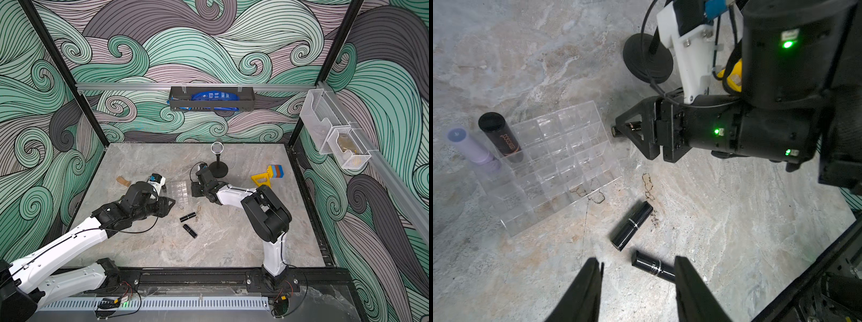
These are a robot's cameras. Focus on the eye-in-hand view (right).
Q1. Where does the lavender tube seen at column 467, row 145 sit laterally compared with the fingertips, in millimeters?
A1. left 146

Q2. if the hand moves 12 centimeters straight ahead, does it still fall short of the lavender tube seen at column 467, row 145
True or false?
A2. false

